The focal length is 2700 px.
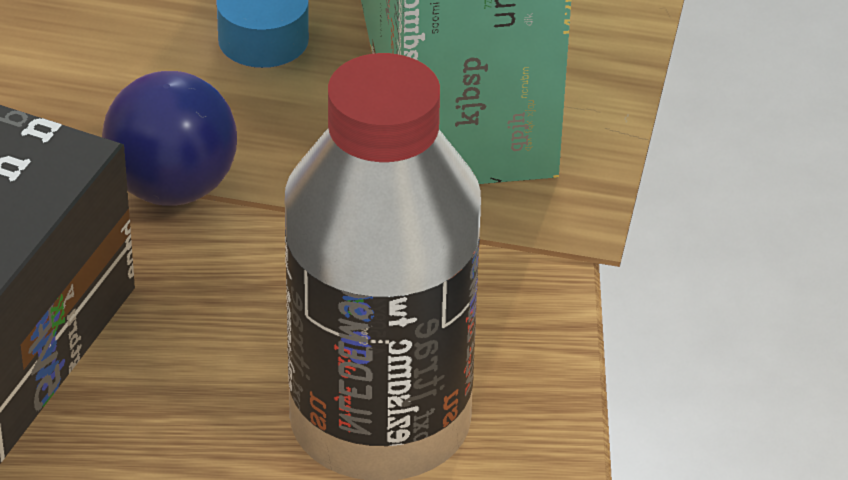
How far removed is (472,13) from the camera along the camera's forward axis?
0.827 meters

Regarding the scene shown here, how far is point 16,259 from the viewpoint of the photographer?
762 millimetres

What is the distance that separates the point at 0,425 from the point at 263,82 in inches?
7.27

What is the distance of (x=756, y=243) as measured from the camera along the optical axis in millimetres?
1967

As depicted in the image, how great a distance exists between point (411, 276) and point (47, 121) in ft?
0.460

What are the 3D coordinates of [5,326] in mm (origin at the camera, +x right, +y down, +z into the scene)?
(-118, 24, 762)

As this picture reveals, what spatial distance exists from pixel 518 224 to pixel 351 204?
14.9 cm

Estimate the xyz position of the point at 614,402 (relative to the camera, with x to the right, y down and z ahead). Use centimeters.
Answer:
(13.0, 11.1, 184.8)

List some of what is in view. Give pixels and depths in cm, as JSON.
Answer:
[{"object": "cap", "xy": [262, 31], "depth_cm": 90.7}, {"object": "bottle", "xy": [381, 278], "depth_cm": 73.0}]

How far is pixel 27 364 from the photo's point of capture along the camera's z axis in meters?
0.783

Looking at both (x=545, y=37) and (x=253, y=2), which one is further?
(x=253, y=2)

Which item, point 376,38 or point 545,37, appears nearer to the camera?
point 545,37

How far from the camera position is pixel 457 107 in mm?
852

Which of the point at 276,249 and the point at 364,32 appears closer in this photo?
the point at 276,249

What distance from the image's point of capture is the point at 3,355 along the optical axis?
76.6cm

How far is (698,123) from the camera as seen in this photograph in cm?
206.4

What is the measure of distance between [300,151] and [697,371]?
1.017 metres

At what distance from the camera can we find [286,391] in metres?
0.811
